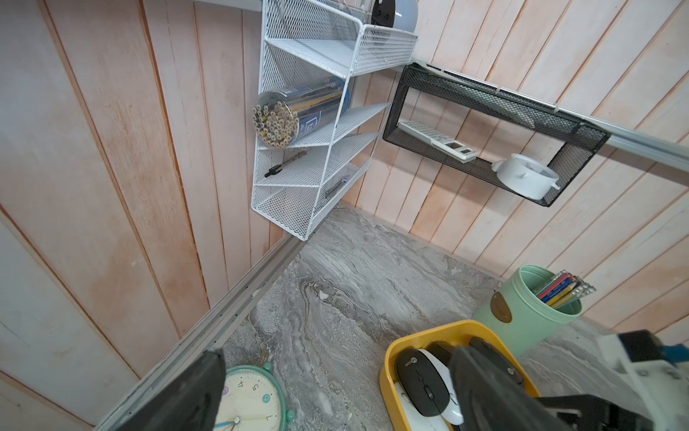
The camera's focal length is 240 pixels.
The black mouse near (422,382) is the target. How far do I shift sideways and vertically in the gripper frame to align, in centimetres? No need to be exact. Move the gripper 12 cm to the right and 26 cm down.
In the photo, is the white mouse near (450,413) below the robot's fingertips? Yes.
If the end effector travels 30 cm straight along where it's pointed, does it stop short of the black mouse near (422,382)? no
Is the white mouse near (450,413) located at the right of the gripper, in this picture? yes
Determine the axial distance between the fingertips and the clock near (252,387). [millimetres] The clock near (252,387): 144 mm.
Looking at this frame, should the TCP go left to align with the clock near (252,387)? yes
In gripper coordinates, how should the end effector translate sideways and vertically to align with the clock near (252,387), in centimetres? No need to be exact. Aligning the claw with the clock near (252,387) in the tool frame takes 12 cm to the left and 26 cm down.
